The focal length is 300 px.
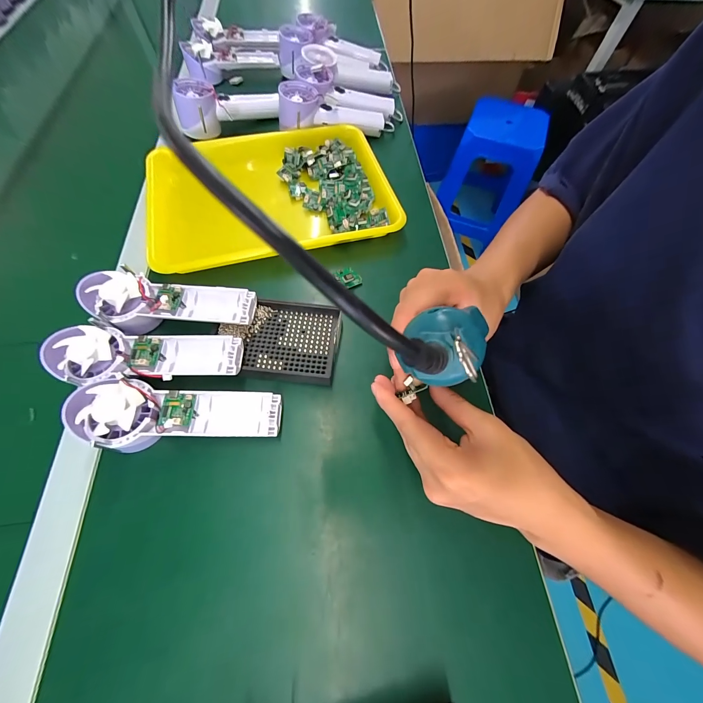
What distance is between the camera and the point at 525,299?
34.4cm

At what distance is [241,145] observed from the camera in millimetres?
467

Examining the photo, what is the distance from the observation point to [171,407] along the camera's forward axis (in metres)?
0.283

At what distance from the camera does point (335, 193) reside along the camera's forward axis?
0.430m

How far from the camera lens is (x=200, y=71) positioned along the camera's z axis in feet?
1.811

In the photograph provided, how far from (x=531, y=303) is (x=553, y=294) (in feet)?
0.077

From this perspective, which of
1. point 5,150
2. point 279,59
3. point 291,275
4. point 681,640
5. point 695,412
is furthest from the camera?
point 5,150

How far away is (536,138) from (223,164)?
3.546ft

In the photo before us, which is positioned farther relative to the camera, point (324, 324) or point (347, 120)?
point (347, 120)

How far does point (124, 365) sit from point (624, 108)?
1.762 ft

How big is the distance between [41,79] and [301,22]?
2.395 ft

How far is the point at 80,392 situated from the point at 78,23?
1.209m

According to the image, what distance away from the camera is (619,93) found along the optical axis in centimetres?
94.8

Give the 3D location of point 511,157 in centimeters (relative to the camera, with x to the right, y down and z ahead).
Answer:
(55.6, -67.3, 103.6)

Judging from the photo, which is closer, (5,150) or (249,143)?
(249,143)

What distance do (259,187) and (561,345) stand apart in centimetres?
50.3

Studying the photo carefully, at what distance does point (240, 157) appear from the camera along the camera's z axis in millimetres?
474

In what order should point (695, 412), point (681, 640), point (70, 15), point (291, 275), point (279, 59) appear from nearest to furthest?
point (695, 412), point (681, 640), point (291, 275), point (279, 59), point (70, 15)

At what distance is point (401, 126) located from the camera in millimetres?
549

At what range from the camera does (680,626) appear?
21.5 cm

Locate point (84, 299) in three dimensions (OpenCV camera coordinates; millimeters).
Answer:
(-275, -54, 308)

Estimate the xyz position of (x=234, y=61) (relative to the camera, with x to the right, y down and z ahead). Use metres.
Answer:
(-0.219, -0.543, 0.559)

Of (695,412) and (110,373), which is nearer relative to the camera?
(695,412)
